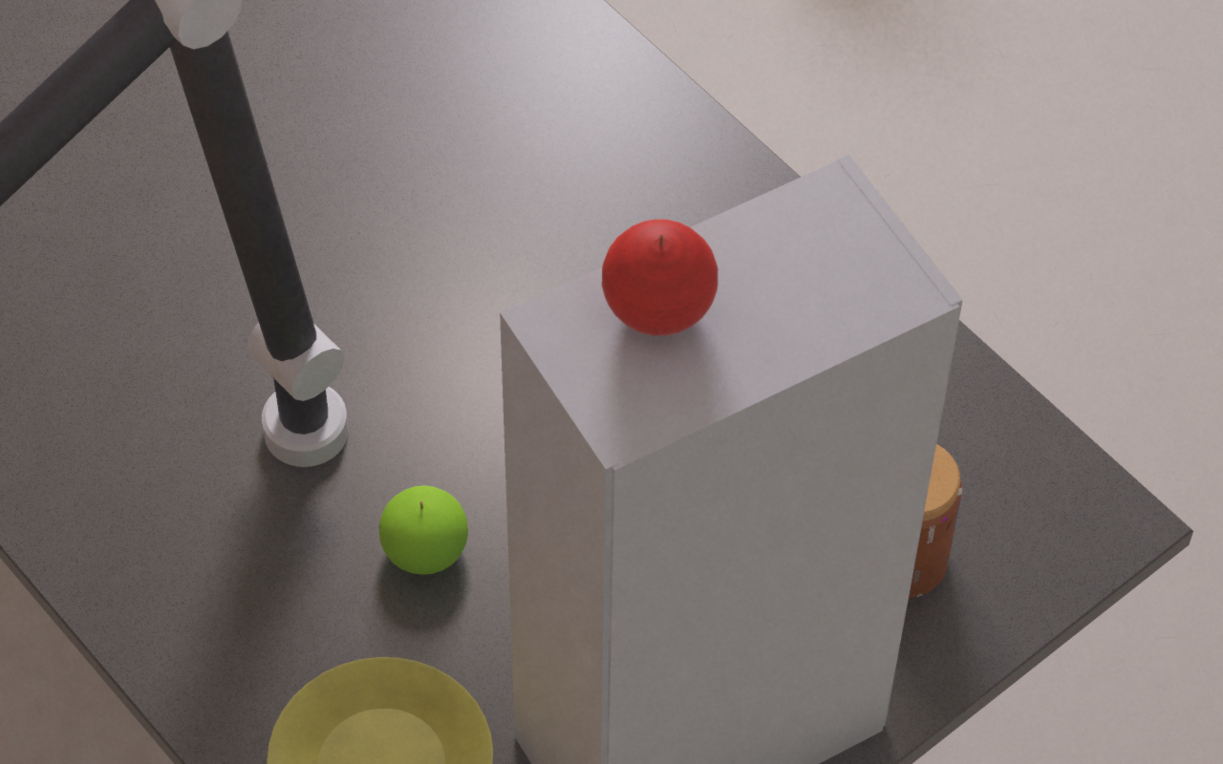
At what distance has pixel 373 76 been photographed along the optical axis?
3138 mm

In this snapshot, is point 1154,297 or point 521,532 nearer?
point 521,532

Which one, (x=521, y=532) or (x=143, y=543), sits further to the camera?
(x=143, y=543)

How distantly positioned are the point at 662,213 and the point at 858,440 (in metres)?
0.83

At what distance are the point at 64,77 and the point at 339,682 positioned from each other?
681 mm

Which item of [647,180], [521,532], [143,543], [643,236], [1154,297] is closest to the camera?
[643,236]

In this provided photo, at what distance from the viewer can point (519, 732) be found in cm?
267.6

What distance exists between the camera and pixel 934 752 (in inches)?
145.46

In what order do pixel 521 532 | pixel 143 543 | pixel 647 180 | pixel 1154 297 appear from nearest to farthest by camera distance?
pixel 521 532 → pixel 143 543 → pixel 647 180 → pixel 1154 297

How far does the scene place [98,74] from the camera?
7.502ft

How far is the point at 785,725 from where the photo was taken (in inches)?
101.71

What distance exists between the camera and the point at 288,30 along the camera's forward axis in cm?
317.3

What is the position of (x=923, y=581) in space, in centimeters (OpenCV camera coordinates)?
(28.8, 18.4, 276.0)

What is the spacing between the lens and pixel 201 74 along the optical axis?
235.8 centimetres

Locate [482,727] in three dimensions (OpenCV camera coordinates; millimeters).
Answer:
(-115, 310, 2683)

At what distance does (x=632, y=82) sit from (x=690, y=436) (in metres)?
1.09

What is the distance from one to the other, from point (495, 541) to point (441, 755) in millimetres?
232

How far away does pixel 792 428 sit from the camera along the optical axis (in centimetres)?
217.5

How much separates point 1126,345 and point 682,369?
6.624ft

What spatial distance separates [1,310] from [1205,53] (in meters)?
2.05

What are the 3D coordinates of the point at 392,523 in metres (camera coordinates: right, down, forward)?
(-0.202, 0.130, 2.750)

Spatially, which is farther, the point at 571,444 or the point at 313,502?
the point at 313,502

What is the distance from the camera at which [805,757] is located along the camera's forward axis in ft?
8.74
